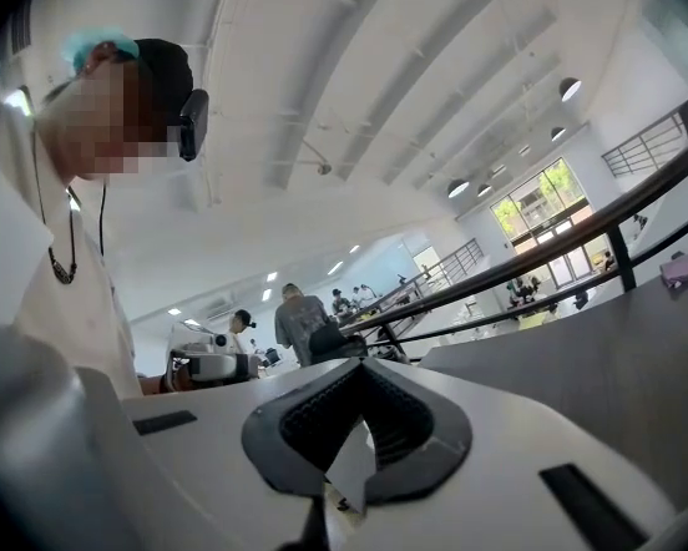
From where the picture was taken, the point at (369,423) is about 9.4 cm away.
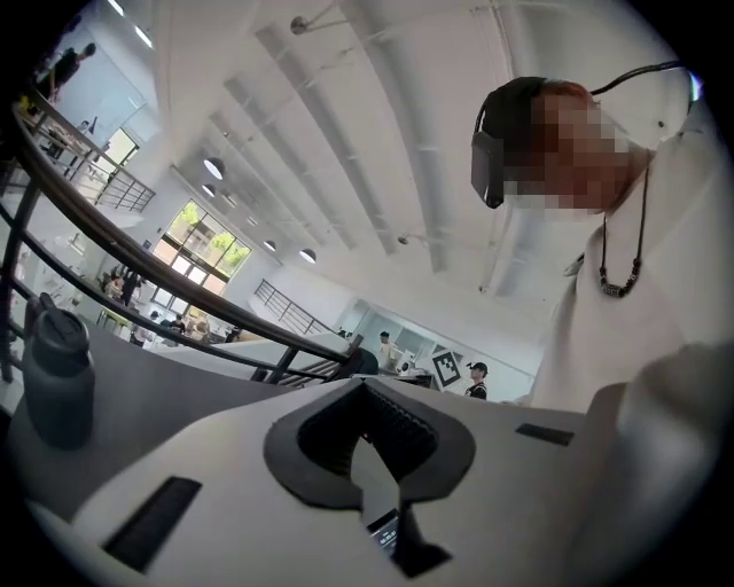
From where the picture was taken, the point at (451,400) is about 7.0 cm away.
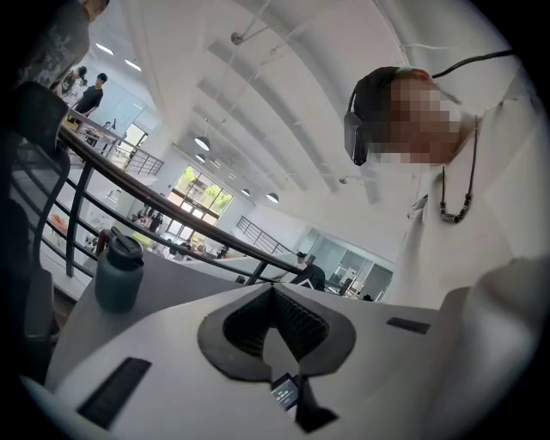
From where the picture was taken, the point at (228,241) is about 78.5 cm away.
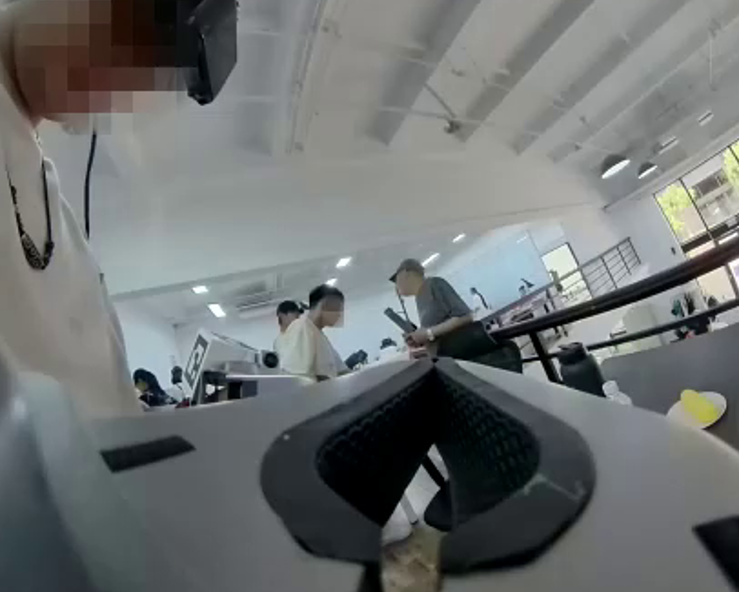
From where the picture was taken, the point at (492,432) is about 7.9 cm away.
